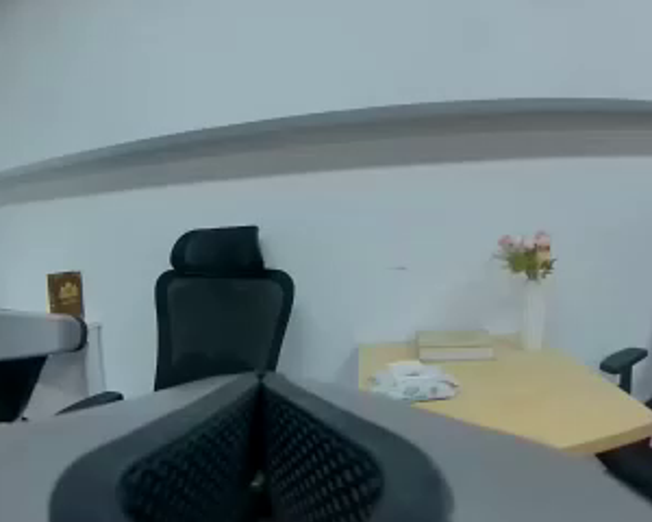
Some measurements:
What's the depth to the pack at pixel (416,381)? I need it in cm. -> 75.9
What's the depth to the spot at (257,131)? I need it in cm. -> 106.5
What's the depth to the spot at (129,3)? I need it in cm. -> 95.7
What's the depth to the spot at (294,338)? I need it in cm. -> 118.3
